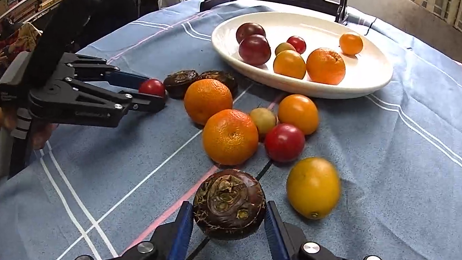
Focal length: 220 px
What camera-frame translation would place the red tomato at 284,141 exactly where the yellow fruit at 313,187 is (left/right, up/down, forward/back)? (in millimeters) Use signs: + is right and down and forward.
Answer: 10, 29, -33
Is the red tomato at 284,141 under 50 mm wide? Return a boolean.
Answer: True
